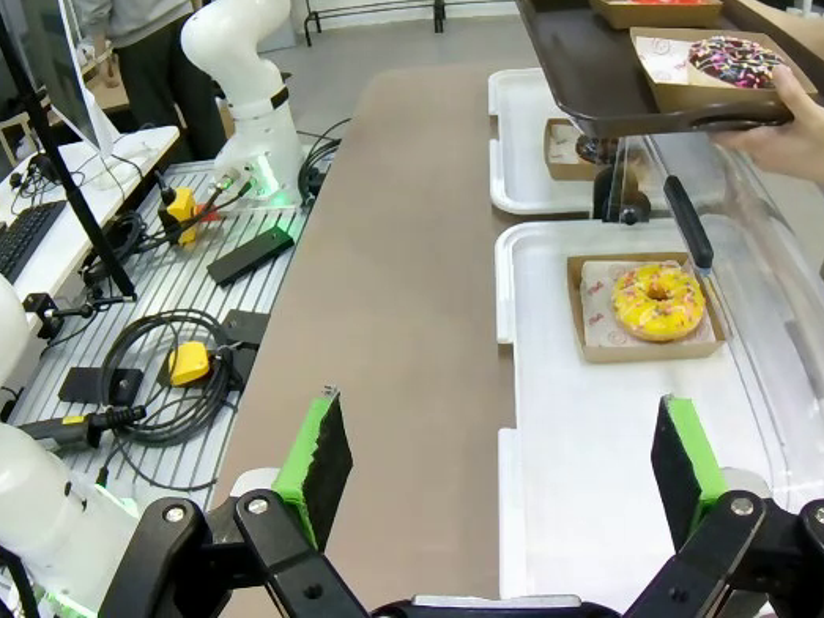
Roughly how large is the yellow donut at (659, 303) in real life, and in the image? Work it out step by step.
Actual span ≈ 9.2 cm
Edge pixels: (613, 303), (705, 303)
Span in pixels = 705 - 613 = 92 px
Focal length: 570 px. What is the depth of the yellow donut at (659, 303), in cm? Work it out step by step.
Distance = focal length · actual span / span in pixels = 570 · 9.2 / 92 = 57.0 cm
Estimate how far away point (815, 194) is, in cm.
212.4
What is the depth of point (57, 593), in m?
0.382
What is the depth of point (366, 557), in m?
0.397
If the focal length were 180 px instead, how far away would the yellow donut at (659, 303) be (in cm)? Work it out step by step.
Distance = focal length · actual span / span in pixels = 180 · 9.2 / 92 = 18.0 cm
